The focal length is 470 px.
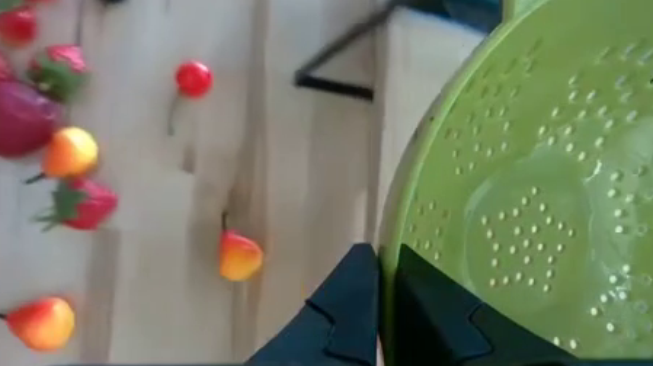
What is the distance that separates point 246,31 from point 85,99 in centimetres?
12.7

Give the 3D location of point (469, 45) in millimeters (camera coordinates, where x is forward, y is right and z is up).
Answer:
(273, 82, 79)

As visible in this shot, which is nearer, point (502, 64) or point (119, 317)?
point (502, 64)

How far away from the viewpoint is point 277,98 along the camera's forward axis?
1.244 ft

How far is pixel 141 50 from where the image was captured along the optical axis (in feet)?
1.128

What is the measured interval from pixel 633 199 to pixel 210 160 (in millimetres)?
277

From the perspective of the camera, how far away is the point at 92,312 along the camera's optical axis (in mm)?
320

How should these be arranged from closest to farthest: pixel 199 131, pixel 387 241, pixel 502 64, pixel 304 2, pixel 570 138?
pixel 387 241
pixel 502 64
pixel 570 138
pixel 199 131
pixel 304 2

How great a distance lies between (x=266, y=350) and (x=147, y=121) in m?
0.311

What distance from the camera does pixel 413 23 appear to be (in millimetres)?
257

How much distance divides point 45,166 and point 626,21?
0.314 metres

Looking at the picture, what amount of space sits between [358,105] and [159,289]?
21.4cm

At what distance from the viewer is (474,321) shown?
0.221ft

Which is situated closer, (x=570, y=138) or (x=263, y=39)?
(x=570, y=138)

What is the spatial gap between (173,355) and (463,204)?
271mm

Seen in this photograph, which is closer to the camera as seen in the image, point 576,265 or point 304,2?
point 576,265

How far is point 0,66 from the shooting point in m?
0.299

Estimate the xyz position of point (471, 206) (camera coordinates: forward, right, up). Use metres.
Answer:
(0.144, 0.045, -0.007)

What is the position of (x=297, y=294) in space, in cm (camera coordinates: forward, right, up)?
(37.4, -2.3, -8.7)

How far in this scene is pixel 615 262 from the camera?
156 millimetres

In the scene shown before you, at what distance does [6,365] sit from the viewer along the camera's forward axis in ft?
0.985

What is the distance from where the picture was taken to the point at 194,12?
36.0 centimetres

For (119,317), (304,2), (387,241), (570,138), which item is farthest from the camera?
(304,2)
